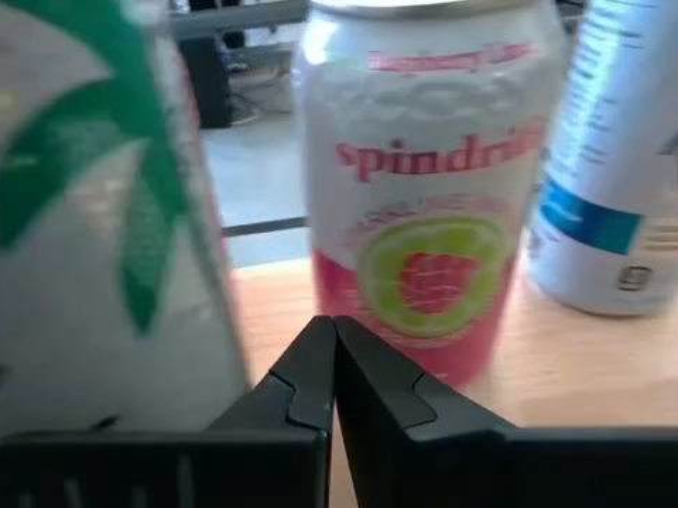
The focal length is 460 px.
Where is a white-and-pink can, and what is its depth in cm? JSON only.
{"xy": [424, 184], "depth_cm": 10.1}
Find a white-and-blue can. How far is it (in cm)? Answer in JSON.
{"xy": [643, 155], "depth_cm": 13.7}
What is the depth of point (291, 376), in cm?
7.3
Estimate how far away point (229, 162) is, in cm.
230.1
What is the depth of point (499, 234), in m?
0.11
